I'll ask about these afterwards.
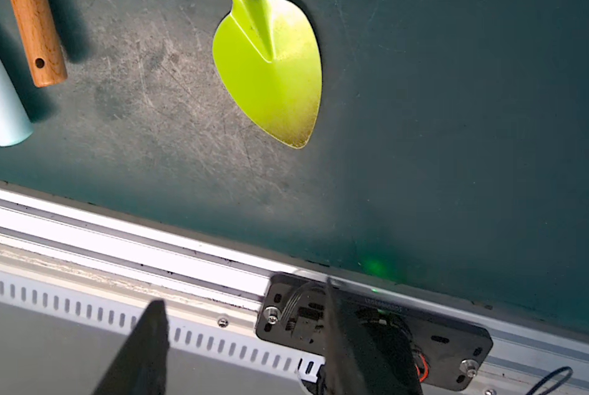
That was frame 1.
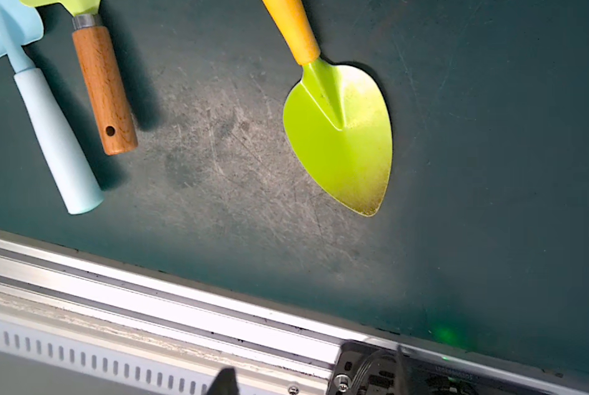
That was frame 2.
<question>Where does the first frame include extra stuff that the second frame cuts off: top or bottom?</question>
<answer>Bottom</answer>
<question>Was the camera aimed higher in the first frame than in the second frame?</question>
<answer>No</answer>
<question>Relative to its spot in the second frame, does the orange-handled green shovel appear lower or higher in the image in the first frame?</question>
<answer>Higher</answer>
